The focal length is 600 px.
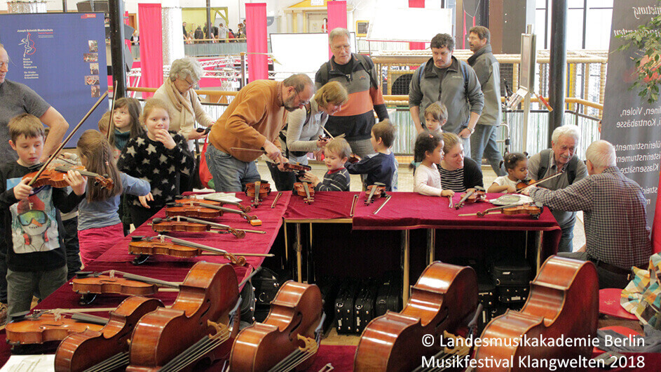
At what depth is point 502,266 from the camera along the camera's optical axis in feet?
10.6

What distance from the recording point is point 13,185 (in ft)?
9.11

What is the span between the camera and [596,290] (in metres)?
1.40

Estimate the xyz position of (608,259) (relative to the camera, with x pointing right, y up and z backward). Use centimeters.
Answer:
(145, -38, -315)

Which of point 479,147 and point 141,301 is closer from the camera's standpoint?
point 141,301

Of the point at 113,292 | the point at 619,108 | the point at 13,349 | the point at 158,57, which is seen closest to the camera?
the point at 13,349

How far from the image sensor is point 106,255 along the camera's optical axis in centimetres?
262

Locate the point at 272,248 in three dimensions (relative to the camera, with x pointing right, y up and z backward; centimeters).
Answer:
(-36, -38, -371)

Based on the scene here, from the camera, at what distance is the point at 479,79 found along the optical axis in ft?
17.4

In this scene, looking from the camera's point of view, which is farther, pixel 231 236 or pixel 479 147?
pixel 479 147

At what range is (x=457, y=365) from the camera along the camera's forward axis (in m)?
1.36

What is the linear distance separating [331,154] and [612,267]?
1.70 m

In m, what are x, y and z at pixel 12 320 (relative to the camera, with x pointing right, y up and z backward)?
(-0.99, -0.42, -1.87)

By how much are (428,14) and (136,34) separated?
36.8 feet

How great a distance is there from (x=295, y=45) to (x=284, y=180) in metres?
5.52

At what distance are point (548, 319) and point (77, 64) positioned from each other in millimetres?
5882

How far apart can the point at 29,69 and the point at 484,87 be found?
4489 mm

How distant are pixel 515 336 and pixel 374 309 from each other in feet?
7.39

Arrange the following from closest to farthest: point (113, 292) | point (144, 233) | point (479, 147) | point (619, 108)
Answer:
point (113, 292), point (144, 233), point (619, 108), point (479, 147)

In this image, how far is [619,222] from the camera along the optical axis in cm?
312

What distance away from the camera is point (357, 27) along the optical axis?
17.1 m

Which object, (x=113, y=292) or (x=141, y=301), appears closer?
(x=141, y=301)

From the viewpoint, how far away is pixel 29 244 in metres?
2.78
